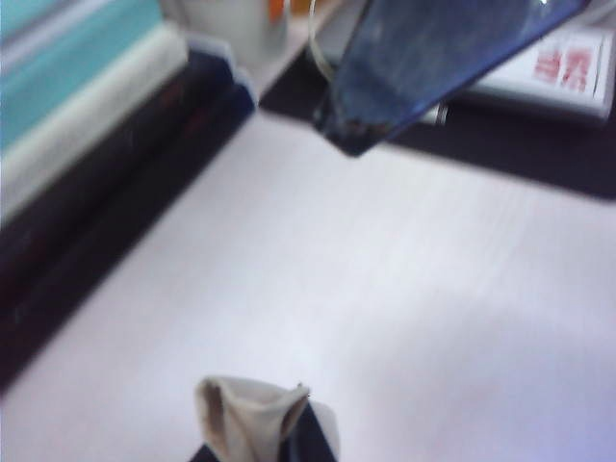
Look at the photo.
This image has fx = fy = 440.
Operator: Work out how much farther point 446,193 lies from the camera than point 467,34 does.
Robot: Approx. 7.9 inches
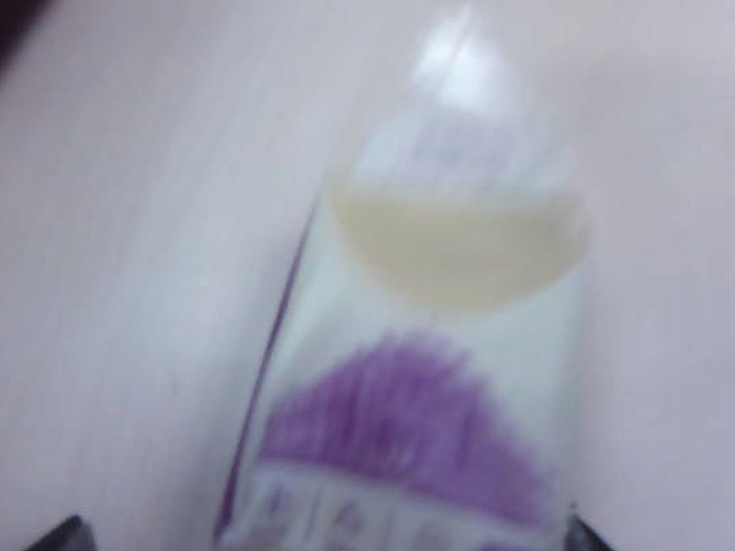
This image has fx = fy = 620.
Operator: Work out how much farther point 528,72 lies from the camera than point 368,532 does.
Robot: Approx. 3.0 inches
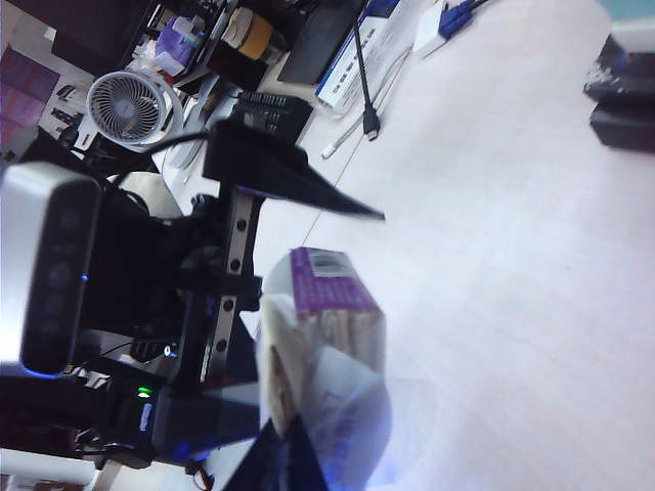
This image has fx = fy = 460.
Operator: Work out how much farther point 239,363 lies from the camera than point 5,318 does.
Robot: Approx. 3.0 inches
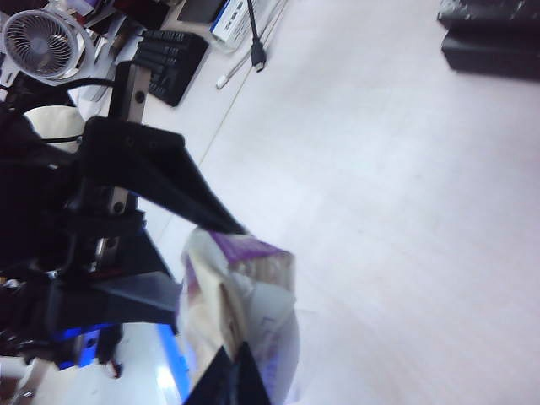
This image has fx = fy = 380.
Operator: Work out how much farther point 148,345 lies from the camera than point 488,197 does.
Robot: Approx. 9.3 inches
